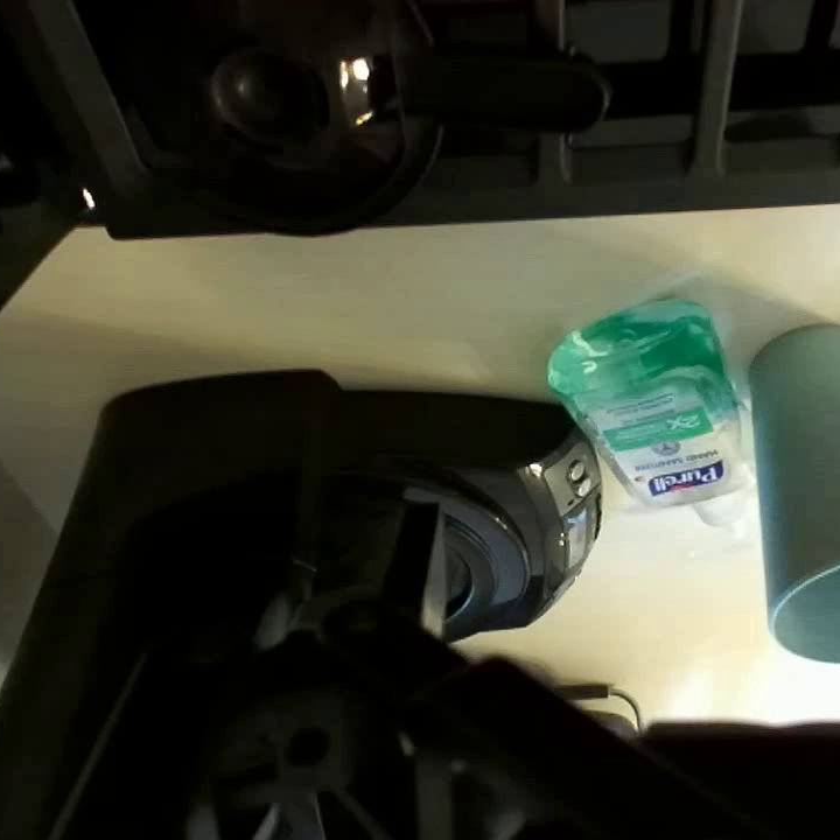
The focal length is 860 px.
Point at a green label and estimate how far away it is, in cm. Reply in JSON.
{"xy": [686, 424], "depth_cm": 36.4}
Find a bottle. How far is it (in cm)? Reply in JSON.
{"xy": [639, 383], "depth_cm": 35.6}
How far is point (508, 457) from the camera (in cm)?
38.9
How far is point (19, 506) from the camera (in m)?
0.46
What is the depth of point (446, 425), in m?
0.40
